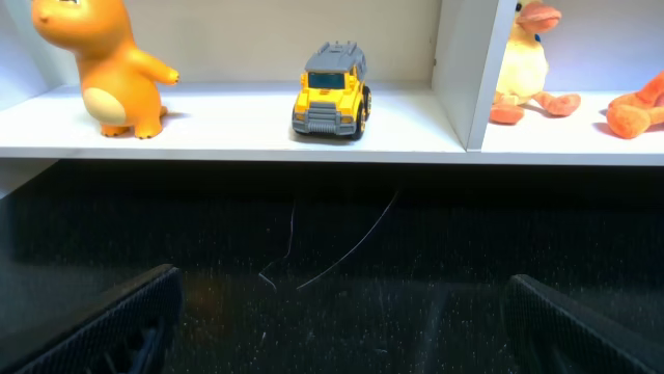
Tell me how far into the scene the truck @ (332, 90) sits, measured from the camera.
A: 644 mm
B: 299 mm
B
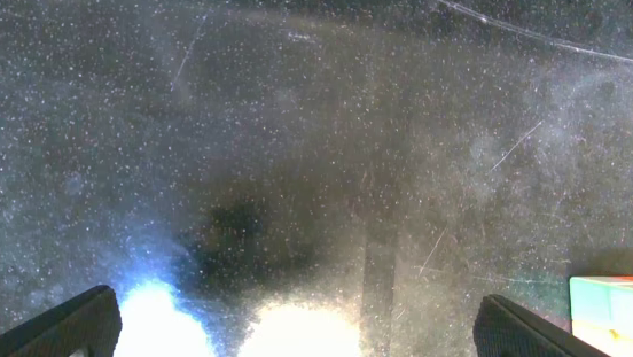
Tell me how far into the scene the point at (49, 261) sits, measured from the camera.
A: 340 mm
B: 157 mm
B
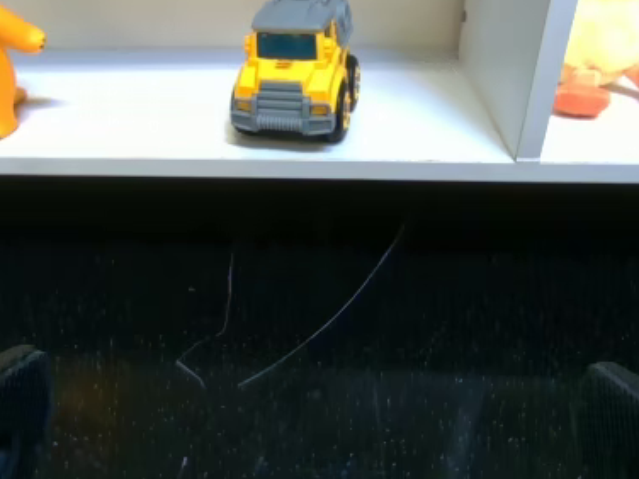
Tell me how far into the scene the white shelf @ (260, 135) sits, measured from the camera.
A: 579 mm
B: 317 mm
B
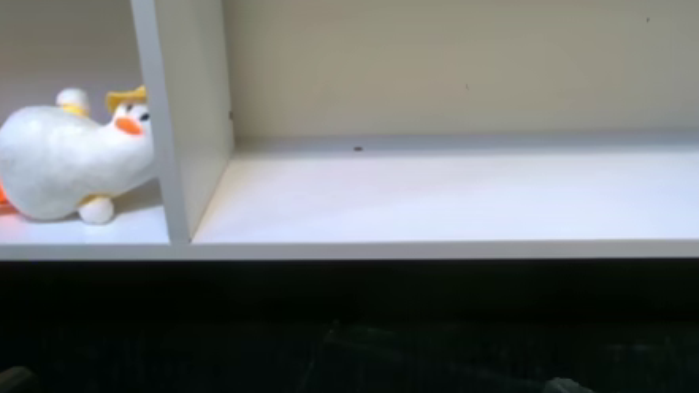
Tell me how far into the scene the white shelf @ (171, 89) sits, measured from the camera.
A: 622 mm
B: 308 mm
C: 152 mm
B
